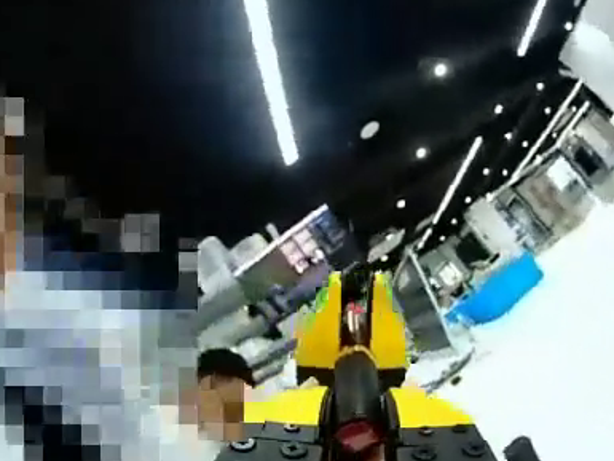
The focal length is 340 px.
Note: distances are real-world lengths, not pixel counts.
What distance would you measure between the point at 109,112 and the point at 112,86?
0.233 m

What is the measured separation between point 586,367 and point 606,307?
127mm

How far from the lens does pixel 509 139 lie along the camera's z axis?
4771mm

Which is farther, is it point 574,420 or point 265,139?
point 265,139

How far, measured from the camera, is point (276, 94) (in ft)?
8.094

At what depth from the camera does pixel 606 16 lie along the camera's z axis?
2.040m

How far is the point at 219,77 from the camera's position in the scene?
2.444 meters

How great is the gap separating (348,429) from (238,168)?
344.8 centimetres

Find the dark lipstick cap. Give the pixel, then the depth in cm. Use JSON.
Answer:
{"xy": [354, 426], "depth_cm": 9.2}

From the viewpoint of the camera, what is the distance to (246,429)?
8.1cm

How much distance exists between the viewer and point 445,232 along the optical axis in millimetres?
5252

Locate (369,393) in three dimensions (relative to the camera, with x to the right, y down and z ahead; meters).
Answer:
(0.020, 0.057, 0.107)

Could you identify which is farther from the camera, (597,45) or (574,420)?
(597,45)

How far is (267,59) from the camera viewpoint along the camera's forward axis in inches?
83.63

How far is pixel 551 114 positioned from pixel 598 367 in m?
6.156

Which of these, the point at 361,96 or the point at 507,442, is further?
the point at 361,96

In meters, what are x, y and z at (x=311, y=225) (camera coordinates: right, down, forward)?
(0.025, -0.025, 1.844)

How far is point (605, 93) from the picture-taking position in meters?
3.352
